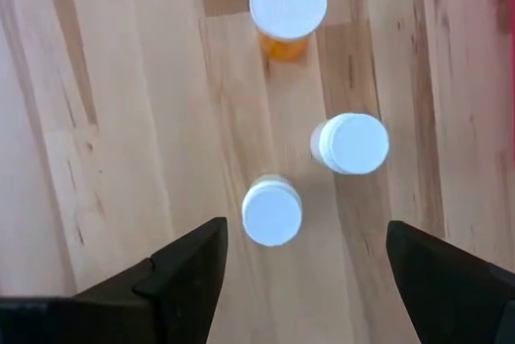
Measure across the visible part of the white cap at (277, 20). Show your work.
True span ≈ 3.9 cm
Endpoints: (254, 20), (322, 20)
Span in the image = 322 - 254 = 68 px
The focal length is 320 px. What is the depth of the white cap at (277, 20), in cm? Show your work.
Depth = focal length × true span / span in the image = 320 × 3.9 / 68 = 18.4 cm
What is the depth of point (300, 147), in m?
0.257
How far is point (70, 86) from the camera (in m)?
0.246
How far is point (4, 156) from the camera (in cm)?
24.9
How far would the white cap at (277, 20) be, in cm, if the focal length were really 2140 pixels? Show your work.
Depth = focal length × true span / span in the image = 2140 × 3.9 / 68 = 122.7 cm
